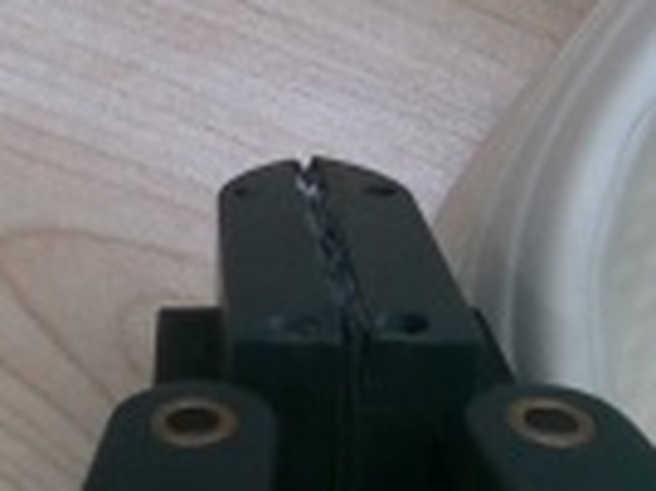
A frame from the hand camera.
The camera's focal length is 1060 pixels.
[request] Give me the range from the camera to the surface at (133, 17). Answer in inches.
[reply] The surface at (133, 17) sits about 5.8 in away.
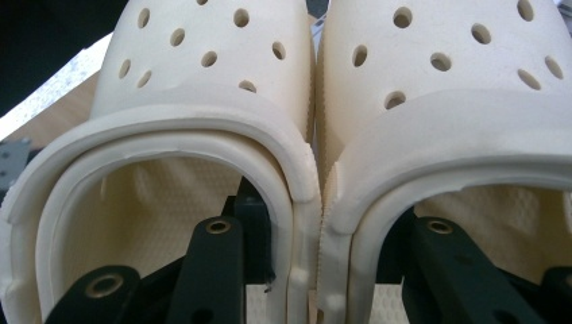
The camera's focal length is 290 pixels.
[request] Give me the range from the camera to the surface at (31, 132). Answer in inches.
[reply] The surface at (31, 132) sits about 17.7 in away.
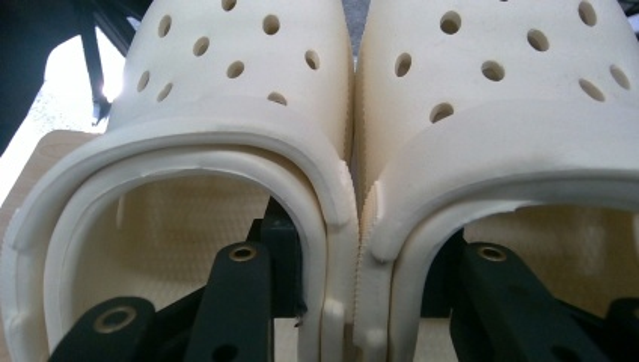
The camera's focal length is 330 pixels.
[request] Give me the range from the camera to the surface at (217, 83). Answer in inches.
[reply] The surface at (217, 83) sits about 3.4 in away.
